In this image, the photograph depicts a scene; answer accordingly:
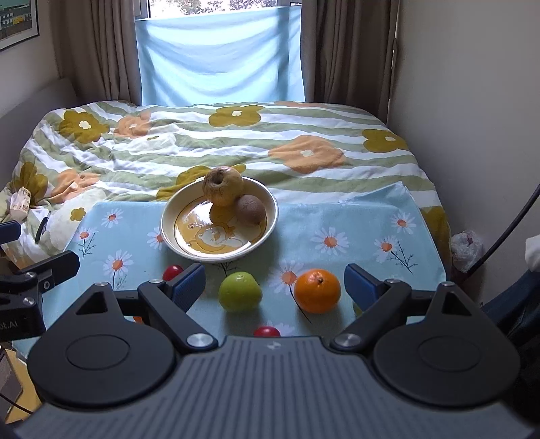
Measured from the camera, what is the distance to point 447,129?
0.83 metres

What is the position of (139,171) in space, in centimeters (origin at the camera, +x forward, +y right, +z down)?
(88.1, -52.1, -14.2)

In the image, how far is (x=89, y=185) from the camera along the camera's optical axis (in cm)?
82.0

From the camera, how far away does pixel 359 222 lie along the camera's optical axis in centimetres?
42.9

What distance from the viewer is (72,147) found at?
92.1 centimetres

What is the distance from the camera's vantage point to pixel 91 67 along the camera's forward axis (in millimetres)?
1129

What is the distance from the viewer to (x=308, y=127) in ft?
3.56

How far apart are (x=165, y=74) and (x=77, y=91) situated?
675 mm

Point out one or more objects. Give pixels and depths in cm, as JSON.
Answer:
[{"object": "bowl", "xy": [270, 216], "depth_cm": 41.2}]

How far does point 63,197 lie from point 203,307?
2.893ft

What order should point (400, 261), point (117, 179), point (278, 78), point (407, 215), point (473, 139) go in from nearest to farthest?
point (400, 261) → point (407, 215) → point (473, 139) → point (117, 179) → point (278, 78)

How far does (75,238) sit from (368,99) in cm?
157.9

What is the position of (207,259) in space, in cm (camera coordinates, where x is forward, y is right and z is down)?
(33.5, -9.0, 7.2)

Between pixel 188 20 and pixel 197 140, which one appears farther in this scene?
pixel 188 20

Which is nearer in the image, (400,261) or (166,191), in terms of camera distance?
(400,261)

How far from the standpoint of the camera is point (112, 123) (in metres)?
1.17

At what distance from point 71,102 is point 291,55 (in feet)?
4.98

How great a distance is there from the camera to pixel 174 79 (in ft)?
4.75
